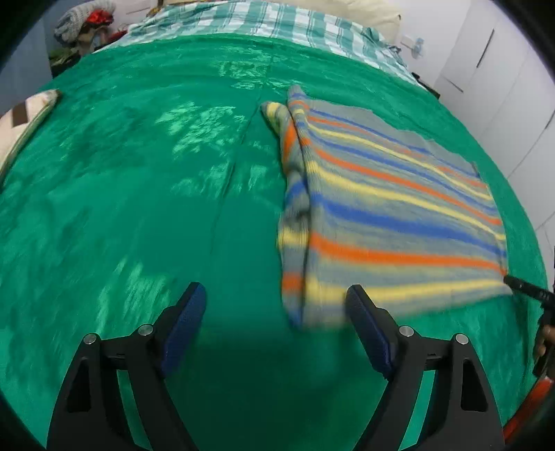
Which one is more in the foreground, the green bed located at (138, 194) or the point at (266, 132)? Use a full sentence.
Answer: Looking at the green bed located at (138, 194) and the point at (266, 132), what sits nearer the lens is the green bed located at (138, 194).
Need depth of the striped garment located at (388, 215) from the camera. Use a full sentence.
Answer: Measured from the camera, the striped garment located at (388, 215) is 14.7 cm away.
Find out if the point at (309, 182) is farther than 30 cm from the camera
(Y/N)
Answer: N
